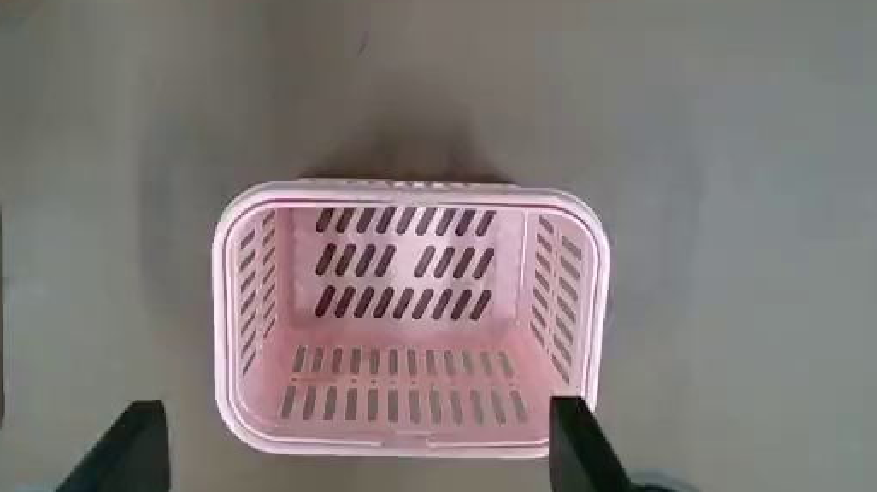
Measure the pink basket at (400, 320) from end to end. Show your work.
Real span ≈ 27.6 cm
Endpoints: (214, 315), (602, 324)
Span in pixels = √((602 − 214)² + (324 − 315)²) = 388 px
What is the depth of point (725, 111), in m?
0.591
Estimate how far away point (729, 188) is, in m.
0.604
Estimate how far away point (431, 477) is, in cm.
65.6
